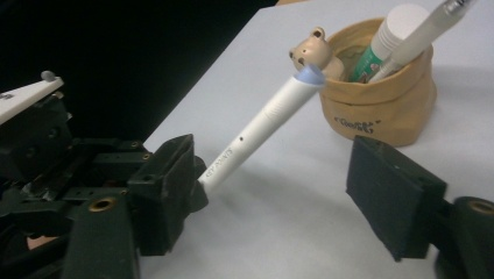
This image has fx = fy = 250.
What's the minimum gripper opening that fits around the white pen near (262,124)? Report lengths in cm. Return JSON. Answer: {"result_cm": 1}
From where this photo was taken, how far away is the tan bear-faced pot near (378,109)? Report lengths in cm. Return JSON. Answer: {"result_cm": 17}
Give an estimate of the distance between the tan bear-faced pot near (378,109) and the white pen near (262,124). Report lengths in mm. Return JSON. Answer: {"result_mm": 102}
